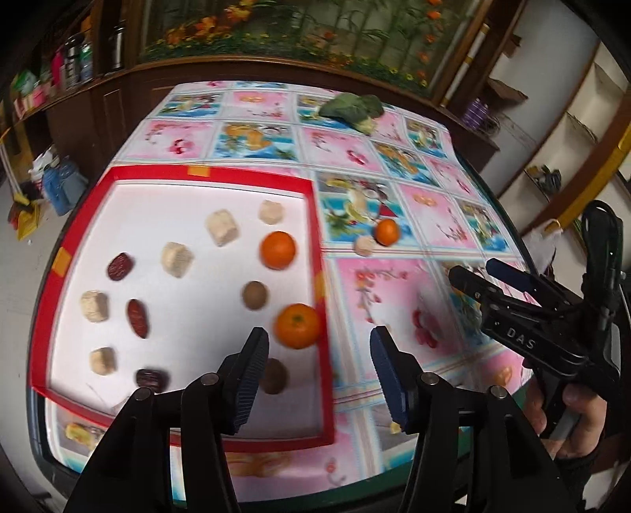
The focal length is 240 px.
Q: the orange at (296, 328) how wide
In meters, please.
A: 0.033 meters, roughly.
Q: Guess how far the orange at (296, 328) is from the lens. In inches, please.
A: Roughly 6.6 inches.
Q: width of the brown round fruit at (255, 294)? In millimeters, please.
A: I'd say 21 millimeters.
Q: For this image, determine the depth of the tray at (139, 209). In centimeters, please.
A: About 20.8 centimeters.
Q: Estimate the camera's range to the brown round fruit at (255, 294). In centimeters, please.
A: Maybe 18.2 centimeters.
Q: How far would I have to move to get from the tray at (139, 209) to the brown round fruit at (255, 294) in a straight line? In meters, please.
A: Roughly 0.175 meters.
